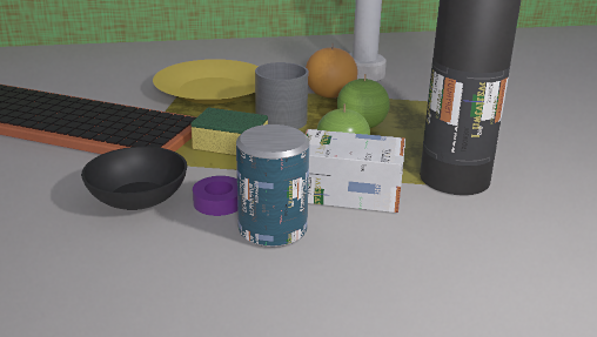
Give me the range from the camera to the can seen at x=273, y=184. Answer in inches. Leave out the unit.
25.3
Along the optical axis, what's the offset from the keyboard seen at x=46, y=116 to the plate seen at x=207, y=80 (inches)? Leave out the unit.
7.0
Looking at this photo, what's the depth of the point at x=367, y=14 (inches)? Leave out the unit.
42.3
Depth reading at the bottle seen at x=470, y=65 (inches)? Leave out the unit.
27.8
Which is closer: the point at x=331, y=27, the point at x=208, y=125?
point at x=208, y=125
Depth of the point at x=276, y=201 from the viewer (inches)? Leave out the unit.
25.7
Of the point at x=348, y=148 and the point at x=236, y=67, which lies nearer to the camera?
point at x=348, y=148
